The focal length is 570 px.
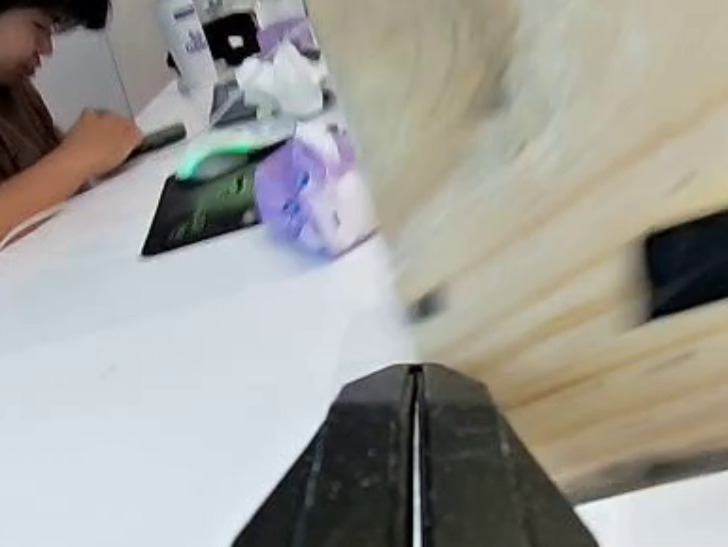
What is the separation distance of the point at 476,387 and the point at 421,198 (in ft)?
0.100

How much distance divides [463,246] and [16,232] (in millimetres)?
756

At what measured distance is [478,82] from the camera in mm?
84

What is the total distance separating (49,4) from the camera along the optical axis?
845 mm

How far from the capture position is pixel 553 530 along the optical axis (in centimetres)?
5.6

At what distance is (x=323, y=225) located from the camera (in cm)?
46.4

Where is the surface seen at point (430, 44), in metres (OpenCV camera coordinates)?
(0.010, -0.032, 0.083)

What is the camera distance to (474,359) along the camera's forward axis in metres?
0.096

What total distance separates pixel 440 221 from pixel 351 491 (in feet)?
0.149

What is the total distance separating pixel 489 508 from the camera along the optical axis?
5.8 cm

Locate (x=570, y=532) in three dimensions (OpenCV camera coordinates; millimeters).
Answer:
(22, 27, 56)

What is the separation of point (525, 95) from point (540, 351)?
42 mm

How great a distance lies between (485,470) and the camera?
0.062 m

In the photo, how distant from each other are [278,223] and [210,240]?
90 millimetres

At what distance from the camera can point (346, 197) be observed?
482mm

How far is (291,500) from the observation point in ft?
0.204

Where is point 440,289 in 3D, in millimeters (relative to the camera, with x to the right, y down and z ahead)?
(13, 3, 93)
